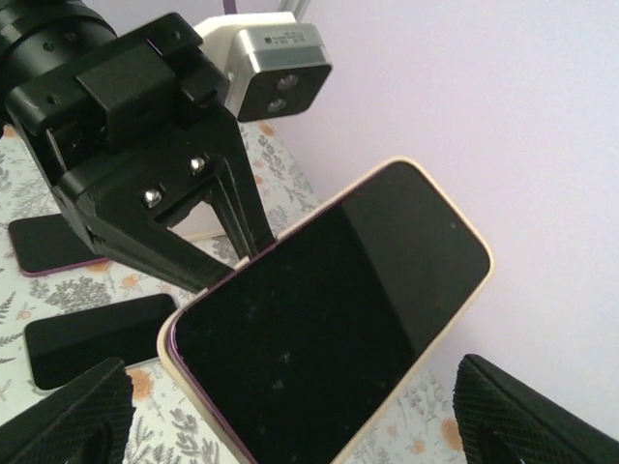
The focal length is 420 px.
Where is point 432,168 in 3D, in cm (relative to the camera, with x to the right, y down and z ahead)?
(16.0, -8.3, 55.1)

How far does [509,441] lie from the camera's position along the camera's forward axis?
0.074 m

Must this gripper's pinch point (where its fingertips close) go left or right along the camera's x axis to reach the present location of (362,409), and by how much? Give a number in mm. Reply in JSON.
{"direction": "right", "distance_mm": 21}

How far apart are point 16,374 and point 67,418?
0.368 meters

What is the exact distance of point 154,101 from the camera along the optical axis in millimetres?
135

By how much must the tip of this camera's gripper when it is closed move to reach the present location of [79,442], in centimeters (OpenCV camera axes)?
(-3.9, 0.3, -2.3)

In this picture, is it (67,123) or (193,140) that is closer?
(67,123)

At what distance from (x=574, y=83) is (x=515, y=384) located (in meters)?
0.446

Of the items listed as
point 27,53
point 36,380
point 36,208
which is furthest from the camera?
point 36,208

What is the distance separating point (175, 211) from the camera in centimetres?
17.4

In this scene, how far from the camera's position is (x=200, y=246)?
53.3cm

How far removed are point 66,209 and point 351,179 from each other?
20.98 inches

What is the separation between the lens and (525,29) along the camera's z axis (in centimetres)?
44.5

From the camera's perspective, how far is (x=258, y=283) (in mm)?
146

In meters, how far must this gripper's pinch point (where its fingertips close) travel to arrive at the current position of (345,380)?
0.057

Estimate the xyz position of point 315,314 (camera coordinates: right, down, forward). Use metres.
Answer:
(0.002, 0.030, 0.151)

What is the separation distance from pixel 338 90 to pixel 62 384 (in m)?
0.532

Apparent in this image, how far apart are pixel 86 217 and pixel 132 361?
1.016ft

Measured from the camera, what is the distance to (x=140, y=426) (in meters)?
0.375

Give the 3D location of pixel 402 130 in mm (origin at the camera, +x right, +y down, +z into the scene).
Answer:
(127, -138, 577)

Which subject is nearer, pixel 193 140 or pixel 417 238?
pixel 193 140

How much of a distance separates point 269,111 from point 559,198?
0.374 metres

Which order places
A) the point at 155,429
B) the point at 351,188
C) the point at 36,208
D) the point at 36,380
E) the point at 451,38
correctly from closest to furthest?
the point at 351,188 < the point at 36,380 < the point at 155,429 < the point at 36,208 < the point at 451,38

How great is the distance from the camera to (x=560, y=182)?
0.445 metres

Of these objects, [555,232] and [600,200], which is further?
[555,232]

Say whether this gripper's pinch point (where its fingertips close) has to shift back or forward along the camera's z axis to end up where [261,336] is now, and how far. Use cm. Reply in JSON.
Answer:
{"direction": "forward", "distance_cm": 4.5}

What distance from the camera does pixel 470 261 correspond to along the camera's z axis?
0.635ft
